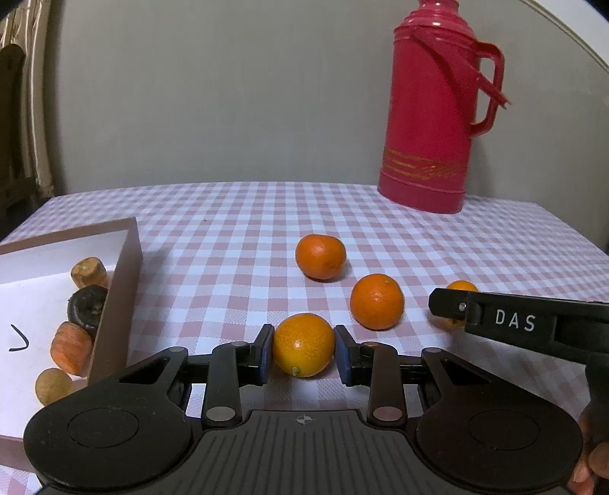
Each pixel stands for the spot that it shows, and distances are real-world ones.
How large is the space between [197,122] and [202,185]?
0.124 meters

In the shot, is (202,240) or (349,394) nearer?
(349,394)

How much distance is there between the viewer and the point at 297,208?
1.226ft

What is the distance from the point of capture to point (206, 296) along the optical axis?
0.211 meters

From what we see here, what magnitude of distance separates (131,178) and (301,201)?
36.9 centimetres

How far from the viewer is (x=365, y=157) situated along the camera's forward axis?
49.5 centimetres

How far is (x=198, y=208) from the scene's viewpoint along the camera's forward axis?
365mm

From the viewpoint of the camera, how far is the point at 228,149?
0.477 metres

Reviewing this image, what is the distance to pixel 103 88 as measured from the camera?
0.379 m

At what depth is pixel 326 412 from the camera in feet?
0.207

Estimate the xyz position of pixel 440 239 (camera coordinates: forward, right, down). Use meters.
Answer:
(0.318, 0.167, -0.028)

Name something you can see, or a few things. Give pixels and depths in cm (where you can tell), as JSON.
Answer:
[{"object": "red thermos jug", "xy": [433, 114], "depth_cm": 33.0}, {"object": "brown-walled box", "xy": [118, 297], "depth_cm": 15.4}, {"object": "yellow-orange citrus fruit", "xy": [303, 344], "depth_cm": 13.1}, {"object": "small pale ball", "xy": [53, 384]}]

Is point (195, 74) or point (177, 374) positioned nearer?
point (177, 374)

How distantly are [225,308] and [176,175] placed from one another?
40.2cm

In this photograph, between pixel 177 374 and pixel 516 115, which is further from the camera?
pixel 516 115

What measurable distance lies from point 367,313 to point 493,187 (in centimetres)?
55.5

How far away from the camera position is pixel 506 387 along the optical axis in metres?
0.061

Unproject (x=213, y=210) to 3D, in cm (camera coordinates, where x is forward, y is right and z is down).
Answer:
(35.9, -11.9, -6.9)
